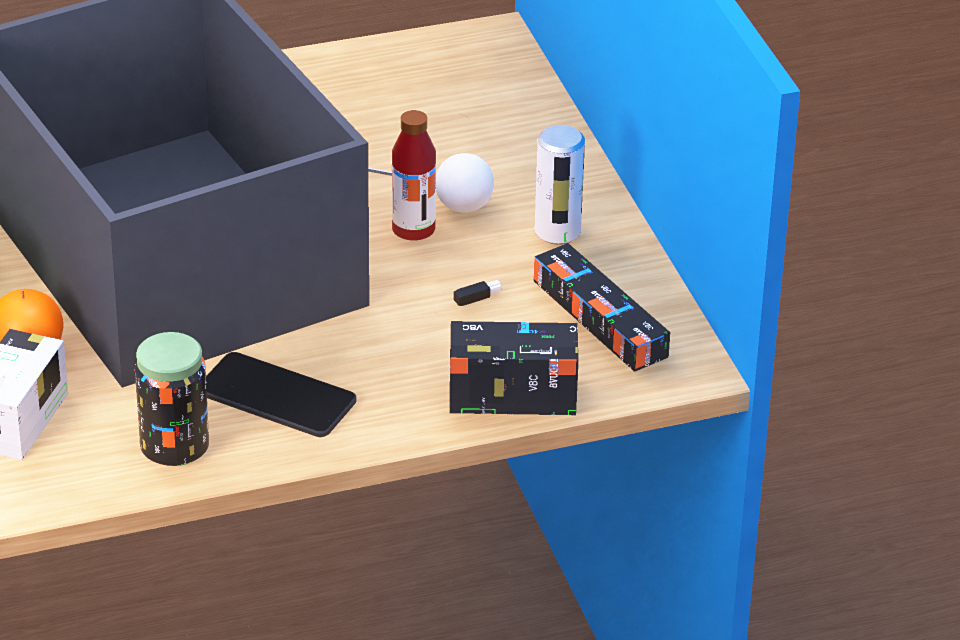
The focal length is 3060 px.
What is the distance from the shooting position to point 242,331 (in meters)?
3.323

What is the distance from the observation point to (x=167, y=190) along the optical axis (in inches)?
140.13

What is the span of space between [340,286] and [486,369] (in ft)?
0.762

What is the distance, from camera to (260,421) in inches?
127.52

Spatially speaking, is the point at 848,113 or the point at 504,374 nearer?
the point at 504,374

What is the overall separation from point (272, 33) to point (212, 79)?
63.80 inches

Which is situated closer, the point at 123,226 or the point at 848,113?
the point at 123,226

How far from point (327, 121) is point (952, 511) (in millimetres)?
1345

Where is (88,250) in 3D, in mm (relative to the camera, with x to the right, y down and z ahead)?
(-414, -73, 3238)

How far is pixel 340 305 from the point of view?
132.91 inches

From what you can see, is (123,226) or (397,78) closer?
(123,226)

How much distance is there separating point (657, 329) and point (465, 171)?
0.329m

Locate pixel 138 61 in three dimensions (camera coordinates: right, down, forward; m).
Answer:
(-0.395, -0.299, 3.547)

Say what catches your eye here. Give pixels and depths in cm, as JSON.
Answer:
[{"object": "bottle", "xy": [413, 179], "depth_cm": 344.3}, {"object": "can", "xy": [559, 184], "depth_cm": 343.7}]

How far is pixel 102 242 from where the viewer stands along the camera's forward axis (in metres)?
3.186

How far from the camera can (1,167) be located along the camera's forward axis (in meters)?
3.432

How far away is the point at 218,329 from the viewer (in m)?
3.303

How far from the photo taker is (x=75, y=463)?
3.181 m
